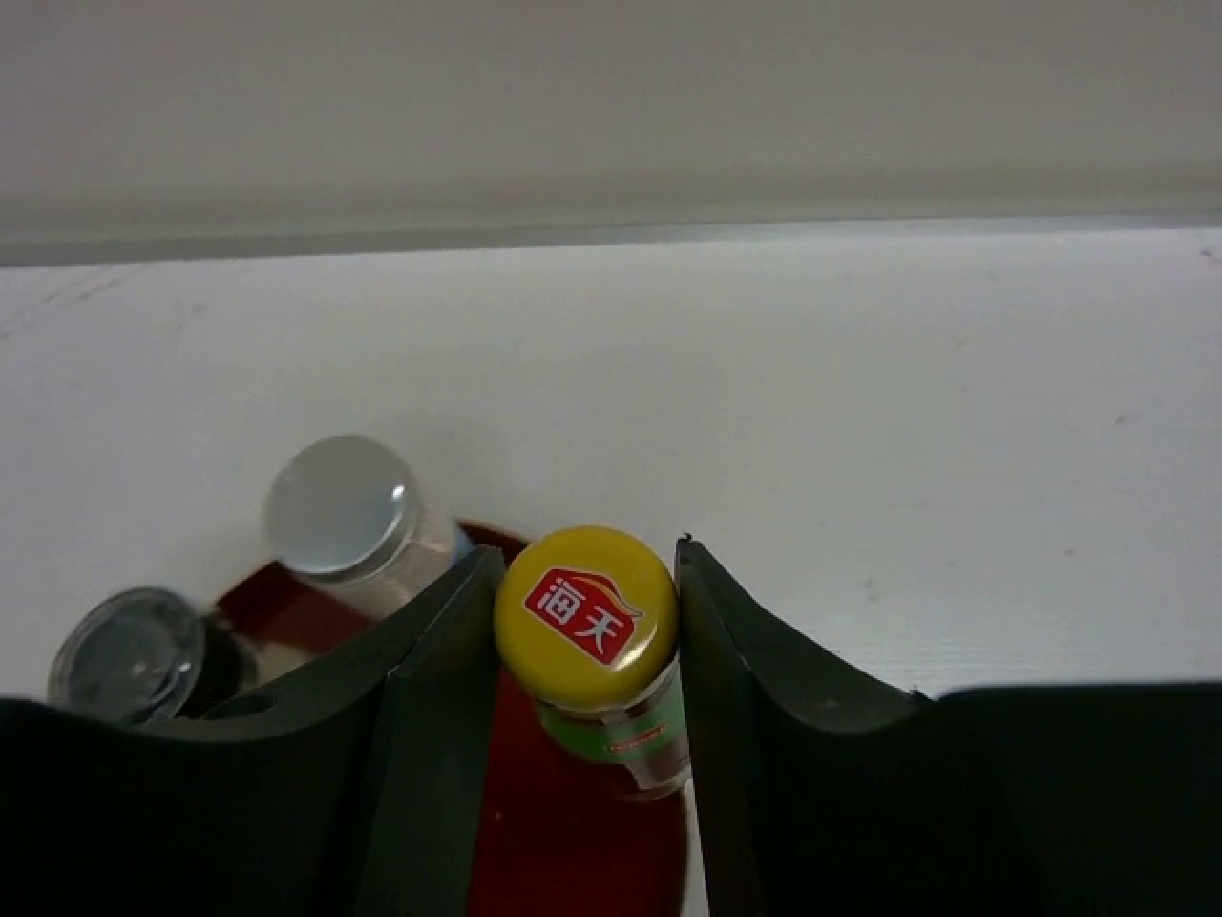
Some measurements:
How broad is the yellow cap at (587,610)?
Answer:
1.2 inches
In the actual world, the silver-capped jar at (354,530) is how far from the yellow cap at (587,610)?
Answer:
7.3 inches
